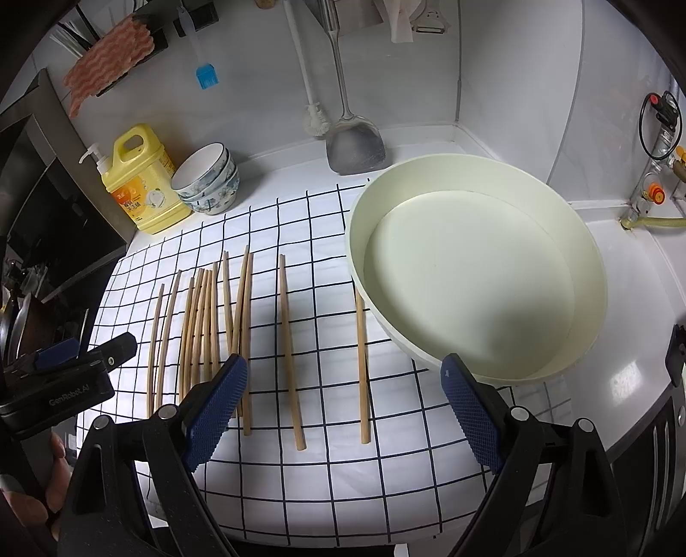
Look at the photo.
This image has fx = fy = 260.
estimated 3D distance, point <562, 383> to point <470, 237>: 20.7 cm
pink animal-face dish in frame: no
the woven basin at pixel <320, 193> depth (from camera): not found
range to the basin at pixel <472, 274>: 26.3 cm
